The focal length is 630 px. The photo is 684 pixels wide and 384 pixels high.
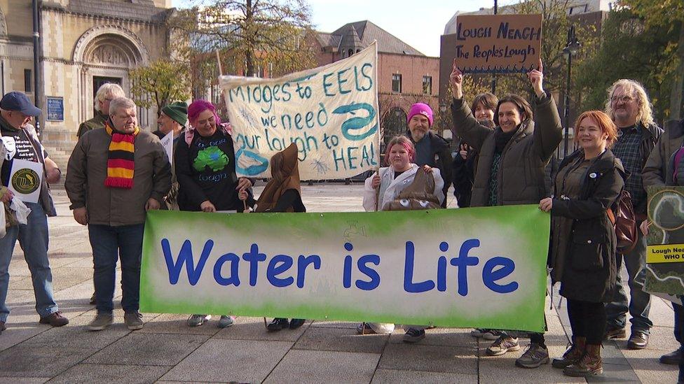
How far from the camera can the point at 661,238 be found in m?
3.91

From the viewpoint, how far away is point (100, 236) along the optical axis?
208 inches

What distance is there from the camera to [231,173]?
216 inches

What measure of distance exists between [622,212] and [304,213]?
2231mm

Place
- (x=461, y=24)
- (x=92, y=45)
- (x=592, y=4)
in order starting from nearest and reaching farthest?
1. (x=461, y=24)
2. (x=92, y=45)
3. (x=592, y=4)

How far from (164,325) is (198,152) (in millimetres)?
1519

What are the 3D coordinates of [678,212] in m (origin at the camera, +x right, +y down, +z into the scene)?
(2.05, 0.13, 3.85)

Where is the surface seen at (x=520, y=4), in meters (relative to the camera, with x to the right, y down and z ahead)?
(8.99, -9.46, 31.70)

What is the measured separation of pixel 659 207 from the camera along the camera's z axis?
3896 mm

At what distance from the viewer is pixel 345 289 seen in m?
4.59

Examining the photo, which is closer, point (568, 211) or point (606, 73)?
point (568, 211)

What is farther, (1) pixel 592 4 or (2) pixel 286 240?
(1) pixel 592 4

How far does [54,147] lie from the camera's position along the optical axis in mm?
33906

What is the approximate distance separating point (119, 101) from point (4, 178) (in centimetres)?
113

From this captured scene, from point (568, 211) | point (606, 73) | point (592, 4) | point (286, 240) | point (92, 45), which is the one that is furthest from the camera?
point (592, 4)

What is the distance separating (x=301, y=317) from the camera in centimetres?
466

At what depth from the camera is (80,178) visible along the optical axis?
519cm

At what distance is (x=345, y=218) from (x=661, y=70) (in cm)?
1942

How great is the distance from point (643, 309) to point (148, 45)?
1463 inches

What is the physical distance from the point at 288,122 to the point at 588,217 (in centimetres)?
254

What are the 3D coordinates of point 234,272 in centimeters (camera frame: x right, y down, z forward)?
(-83, 62, 483)

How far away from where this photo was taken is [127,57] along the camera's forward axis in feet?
124

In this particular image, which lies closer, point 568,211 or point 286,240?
point 568,211
